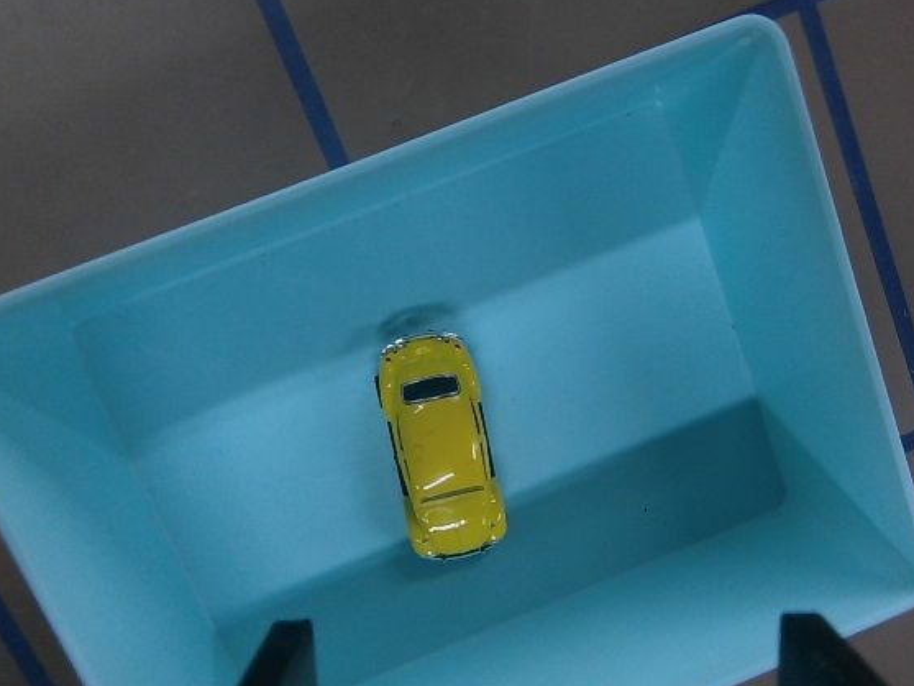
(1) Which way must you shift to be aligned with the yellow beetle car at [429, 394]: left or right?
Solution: left
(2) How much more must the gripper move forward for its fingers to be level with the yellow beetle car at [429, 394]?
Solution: about 18.0cm
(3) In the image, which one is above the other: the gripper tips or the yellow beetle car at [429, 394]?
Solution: the yellow beetle car at [429, 394]
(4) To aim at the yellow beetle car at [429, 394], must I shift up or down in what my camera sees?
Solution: up
